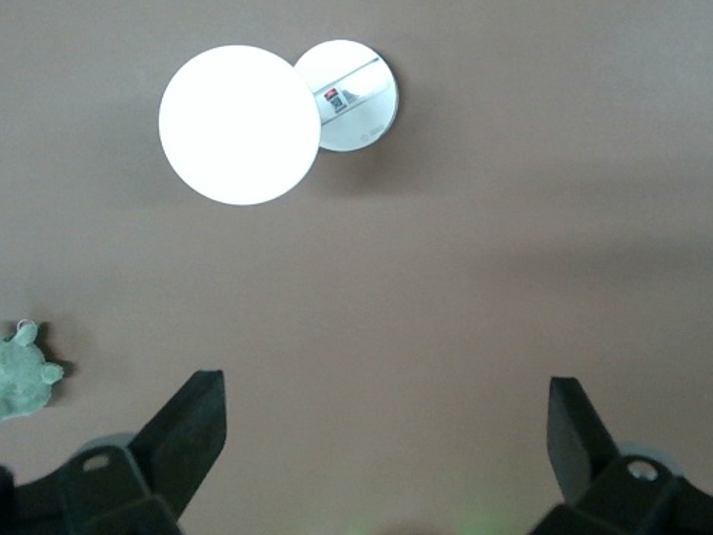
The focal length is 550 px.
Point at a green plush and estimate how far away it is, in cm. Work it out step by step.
Pixel: (6, 375)
Opposite edges: (5, 337), (22, 416)
Apparent size = √((22 − 5)² + (416 − 337)²) = 81 px
Actual size ≈ 9.5 cm
Distance = focal length × actual size / apparent size = 550 × 9.5 / 81 = 64.5 cm
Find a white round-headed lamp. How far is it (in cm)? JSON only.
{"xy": [236, 125], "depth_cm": 40.6}
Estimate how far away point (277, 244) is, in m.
0.65
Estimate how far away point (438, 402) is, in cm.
67.4
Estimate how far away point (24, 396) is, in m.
0.64
